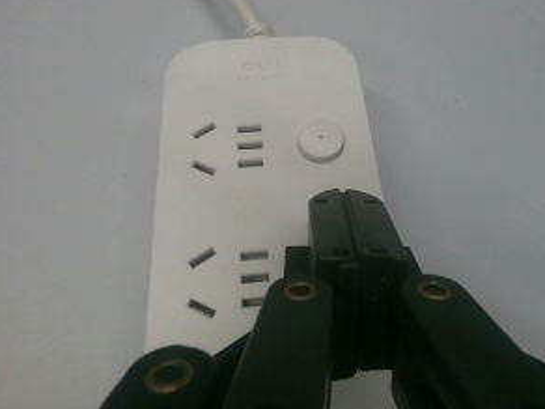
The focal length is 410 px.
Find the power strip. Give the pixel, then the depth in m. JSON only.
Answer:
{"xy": [264, 191], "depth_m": 0.119}

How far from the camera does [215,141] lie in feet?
0.416

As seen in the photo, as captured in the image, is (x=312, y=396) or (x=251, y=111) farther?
(x=251, y=111)

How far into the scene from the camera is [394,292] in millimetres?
73

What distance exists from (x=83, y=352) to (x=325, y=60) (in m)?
0.124

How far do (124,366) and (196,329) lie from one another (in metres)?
0.042

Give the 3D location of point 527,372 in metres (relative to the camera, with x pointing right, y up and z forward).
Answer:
(0.033, -0.022, 0.051)

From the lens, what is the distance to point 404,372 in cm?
7.0

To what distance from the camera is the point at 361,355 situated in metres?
0.076

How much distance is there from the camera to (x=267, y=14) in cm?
19.2

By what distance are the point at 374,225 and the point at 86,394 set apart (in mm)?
104

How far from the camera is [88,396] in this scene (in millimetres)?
127

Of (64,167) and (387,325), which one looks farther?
(64,167)

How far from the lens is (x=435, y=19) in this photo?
0.190 m

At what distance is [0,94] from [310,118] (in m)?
0.136

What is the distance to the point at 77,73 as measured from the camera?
0.180 meters

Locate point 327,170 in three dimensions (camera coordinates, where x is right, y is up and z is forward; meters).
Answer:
(0.017, 0.010, 0.121)

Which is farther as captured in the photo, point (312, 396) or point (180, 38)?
point (180, 38)

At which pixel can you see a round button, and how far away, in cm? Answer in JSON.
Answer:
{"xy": [320, 142], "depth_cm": 12.4}
